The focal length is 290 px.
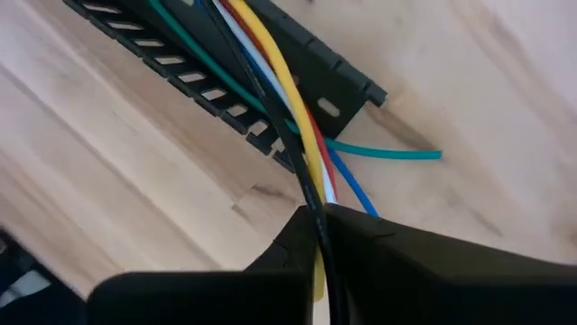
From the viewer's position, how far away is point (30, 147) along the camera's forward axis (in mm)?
220

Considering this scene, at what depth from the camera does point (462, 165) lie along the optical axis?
0.518ft

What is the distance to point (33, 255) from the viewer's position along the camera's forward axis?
0.855 feet

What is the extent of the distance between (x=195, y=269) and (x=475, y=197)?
198mm

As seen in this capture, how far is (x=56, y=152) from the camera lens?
216mm

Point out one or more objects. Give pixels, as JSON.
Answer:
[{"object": "cables", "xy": [270, 54]}, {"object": "black cable", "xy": [310, 184]}, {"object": "yellow cable", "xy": [310, 146]}]

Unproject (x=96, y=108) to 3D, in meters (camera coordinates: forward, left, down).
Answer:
(0.196, 0.130, -0.037)

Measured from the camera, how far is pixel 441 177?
0.533ft

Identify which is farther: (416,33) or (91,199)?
(91,199)

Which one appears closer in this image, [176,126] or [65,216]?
[176,126]

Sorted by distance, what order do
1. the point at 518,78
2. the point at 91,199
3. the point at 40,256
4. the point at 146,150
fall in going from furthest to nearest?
the point at 40,256
the point at 91,199
the point at 146,150
the point at 518,78

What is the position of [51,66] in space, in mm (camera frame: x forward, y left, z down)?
(192, 157, -64)

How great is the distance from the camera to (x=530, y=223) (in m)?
0.160

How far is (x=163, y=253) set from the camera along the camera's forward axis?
227 mm

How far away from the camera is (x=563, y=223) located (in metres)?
0.157

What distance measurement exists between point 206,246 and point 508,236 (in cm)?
19.3

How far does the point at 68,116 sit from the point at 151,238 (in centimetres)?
10.5

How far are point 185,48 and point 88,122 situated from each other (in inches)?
3.66
